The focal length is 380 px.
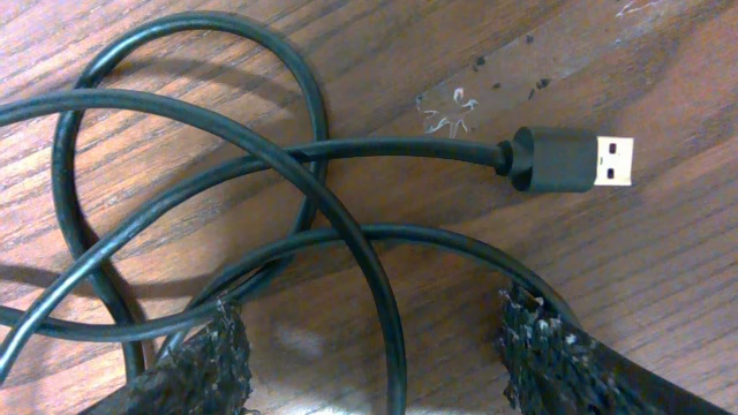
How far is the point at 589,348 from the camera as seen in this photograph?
0.065m

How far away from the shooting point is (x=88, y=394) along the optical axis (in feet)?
0.362

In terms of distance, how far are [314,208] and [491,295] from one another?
5.3 centimetres

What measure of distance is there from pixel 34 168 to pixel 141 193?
0.120 feet

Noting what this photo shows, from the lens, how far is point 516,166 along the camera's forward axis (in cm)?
9.2

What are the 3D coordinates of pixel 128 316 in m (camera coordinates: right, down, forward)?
(-0.069, 0.032, 0.108)

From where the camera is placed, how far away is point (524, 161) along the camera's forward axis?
9.1 cm

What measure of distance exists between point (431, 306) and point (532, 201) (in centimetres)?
3.9

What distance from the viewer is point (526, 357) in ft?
0.241

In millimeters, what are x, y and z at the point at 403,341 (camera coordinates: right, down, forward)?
(10, 35, 97)

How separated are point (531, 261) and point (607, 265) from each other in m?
0.019

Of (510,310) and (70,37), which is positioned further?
(70,37)

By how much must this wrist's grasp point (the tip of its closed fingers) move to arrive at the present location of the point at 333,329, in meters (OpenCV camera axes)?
(-0.009, -0.001, 0.009)

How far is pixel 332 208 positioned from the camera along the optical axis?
3.67 inches

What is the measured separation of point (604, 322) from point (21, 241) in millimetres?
170

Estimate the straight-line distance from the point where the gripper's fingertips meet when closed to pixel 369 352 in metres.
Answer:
0.009

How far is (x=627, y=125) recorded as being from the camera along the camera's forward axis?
3.81 inches

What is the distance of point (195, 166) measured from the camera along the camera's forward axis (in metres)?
0.109

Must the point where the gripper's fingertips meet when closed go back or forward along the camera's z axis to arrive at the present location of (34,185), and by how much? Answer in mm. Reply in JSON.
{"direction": "forward", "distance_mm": 19}

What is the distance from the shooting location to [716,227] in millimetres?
94

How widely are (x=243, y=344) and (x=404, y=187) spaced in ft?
0.197

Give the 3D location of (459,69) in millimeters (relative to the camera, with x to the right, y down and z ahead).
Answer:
(26, -37, 102)

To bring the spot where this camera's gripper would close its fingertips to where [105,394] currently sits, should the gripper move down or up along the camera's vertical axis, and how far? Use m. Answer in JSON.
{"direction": "down", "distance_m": 0.021}
